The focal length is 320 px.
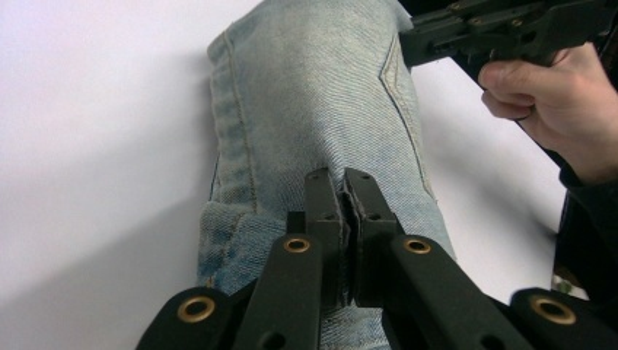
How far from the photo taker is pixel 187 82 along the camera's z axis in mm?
212

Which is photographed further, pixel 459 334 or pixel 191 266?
pixel 191 266

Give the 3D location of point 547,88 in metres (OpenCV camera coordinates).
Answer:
(0.170, -0.061, 0.222)

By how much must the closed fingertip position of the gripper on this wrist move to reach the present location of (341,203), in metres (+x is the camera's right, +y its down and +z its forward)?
(0.000, 0.003, -0.011)

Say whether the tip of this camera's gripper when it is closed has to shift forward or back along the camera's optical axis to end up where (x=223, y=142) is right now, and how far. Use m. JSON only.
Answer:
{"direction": "forward", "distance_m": 0.054}

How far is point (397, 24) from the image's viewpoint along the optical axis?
19.7 centimetres

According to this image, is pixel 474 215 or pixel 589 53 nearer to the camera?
pixel 589 53

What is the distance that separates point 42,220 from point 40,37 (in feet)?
0.369

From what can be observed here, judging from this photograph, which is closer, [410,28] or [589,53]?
[410,28]

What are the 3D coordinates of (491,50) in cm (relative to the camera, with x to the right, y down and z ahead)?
(11.8, -7.9, 20.1)

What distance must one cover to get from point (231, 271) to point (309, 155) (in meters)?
0.050

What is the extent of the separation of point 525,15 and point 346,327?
0.687ft

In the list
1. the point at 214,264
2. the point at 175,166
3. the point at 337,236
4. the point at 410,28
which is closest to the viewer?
the point at 337,236

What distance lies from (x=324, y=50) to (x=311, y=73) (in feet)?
0.054

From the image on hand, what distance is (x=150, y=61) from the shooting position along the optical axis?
206 millimetres

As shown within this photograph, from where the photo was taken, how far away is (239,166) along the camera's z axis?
149 mm

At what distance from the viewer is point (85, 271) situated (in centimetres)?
13.3

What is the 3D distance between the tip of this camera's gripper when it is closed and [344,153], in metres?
0.016

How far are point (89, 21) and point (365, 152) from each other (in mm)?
198

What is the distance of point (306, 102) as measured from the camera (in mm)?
131

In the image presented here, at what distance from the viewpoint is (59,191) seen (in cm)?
14.3

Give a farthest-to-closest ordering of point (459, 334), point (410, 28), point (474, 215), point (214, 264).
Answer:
1. point (474, 215)
2. point (410, 28)
3. point (214, 264)
4. point (459, 334)

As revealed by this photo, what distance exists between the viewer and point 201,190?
0.585ft

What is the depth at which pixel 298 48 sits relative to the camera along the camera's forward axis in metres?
0.156

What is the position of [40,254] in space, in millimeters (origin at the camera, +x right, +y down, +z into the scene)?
(-110, 33, 129)

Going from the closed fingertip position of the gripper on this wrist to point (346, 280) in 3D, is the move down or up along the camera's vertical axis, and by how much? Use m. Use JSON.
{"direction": "down", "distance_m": 0.023}

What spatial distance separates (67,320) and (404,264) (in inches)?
5.26
